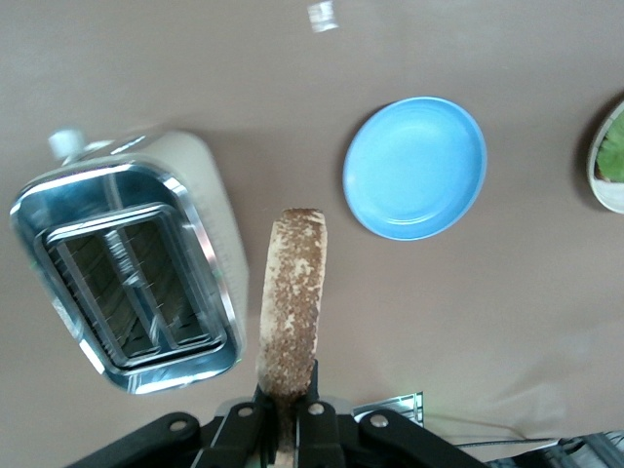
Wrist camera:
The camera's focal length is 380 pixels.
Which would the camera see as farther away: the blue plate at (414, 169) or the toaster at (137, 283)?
The blue plate is further away.
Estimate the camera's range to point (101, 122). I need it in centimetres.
Approximately 45.5 centimetres.
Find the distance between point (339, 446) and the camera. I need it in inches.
Point (339, 446) sits about 3.7 inches away.
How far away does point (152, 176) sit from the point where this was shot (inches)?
Close to 12.3 inches.
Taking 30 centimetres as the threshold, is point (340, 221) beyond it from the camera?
yes
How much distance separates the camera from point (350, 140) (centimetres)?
50.7 centimetres, roughly.
